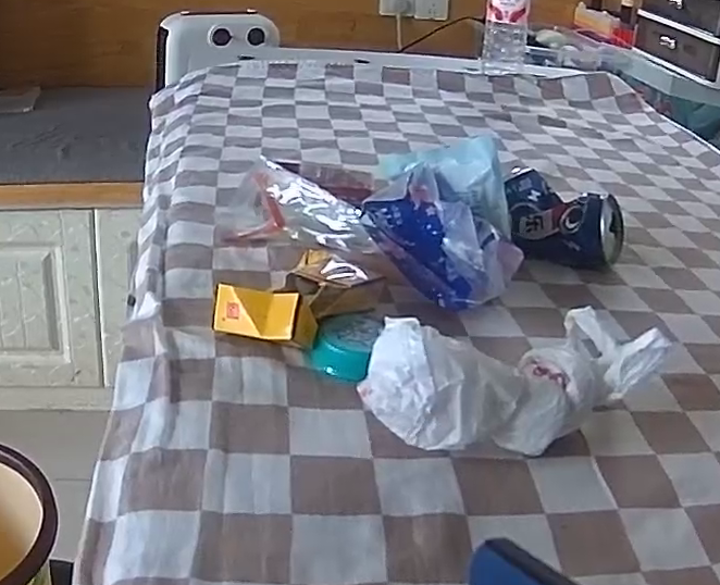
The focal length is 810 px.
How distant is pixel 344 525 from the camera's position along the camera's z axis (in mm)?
329

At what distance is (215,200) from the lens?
0.650m

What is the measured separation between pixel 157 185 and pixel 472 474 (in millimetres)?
439

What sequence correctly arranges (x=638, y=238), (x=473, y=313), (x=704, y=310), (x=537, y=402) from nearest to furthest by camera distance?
(x=537, y=402), (x=473, y=313), (x=704, y=310), (x=638, y=238)

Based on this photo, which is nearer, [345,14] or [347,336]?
[347,336]

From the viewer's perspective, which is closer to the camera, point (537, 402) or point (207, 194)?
point (537, 402)

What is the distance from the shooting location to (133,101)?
169.5cm

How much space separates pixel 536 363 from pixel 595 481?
0.064 meters

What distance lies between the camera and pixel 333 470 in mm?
359

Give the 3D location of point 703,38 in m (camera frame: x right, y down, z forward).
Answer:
(0.717, -0.518, 1.503)

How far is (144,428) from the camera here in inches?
14.78

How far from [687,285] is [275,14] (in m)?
1.454

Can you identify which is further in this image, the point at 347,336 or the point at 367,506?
the point at 347,336

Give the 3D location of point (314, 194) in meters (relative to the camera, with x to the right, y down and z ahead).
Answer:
(-0.031, -0.069, 0.564)

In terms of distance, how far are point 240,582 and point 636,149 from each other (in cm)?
80.3

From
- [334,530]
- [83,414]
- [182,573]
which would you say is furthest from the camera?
[83,414]

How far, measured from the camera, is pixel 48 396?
1536mm

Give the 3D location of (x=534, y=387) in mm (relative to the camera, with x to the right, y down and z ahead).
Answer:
(82, 43, 370)

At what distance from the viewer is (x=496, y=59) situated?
1127mm

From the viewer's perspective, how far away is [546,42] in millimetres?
1754

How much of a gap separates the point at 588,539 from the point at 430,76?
847 millimetres

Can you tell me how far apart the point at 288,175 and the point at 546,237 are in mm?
195

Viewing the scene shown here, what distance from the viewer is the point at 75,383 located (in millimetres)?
1533
